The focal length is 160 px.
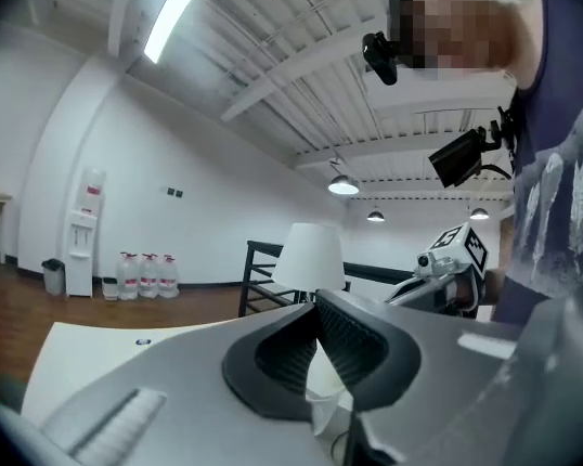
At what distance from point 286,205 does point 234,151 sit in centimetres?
150.5

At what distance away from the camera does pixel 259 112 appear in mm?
2276

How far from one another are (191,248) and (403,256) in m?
5.274

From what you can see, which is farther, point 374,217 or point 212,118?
point 374,217

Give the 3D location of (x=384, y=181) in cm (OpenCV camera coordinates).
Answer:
(245.4, -134.4, 378.5)

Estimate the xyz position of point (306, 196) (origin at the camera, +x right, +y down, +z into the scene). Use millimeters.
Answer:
(348, -879, 3874)

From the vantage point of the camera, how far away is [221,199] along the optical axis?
249.2cm

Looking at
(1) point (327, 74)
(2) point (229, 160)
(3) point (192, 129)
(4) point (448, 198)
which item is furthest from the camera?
(4) point (448, 198)

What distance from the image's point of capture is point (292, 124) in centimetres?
246.4

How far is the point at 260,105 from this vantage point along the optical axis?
6.705ft

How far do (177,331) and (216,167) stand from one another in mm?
2496

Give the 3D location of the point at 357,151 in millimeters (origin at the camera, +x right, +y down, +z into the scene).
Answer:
(1151, -1451, 2534)

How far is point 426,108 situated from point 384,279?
1934 millimetres

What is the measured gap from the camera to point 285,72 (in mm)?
1276

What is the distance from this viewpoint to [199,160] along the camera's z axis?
2.157m

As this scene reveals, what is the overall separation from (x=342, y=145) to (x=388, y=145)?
86.7 cm

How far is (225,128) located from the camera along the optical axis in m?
2.310

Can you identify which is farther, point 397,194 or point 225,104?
point 397,194

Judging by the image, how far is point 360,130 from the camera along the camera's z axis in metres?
2.220

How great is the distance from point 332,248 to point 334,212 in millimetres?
4651

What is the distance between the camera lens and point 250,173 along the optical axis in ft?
9.148

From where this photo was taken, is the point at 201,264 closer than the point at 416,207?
Yes

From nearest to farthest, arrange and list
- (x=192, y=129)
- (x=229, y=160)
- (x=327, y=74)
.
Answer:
(x=327, y=74) → (x=192, y=129) → (x=229, y=160)
